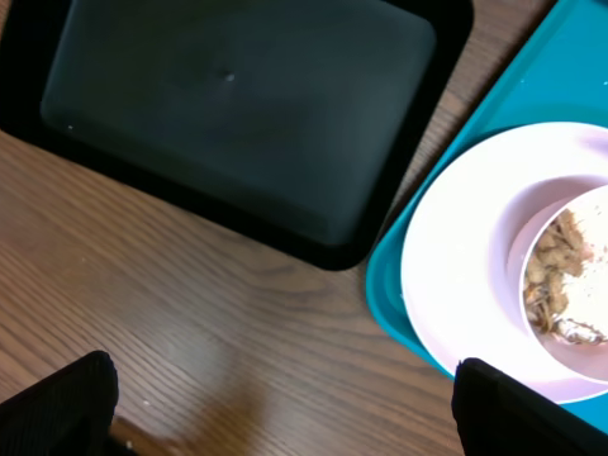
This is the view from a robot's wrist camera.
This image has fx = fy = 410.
Tell me: right or left, which direction moves the gripper away from the teal tray at x=598, y=71?
left
Is the pale plate at x=542, y=162 more than 13 in from the gripper's fingertips in a straight line? True or false?
false
In this photo, which way must the teal tray at x=598, y=71 travel vertically to reach the pale plate at x=542, y=162: up or down?
down
Would moving the gripper ahead by 4 in leave its fingertips short of the teal tray at x=598, y=71? True or false?
true
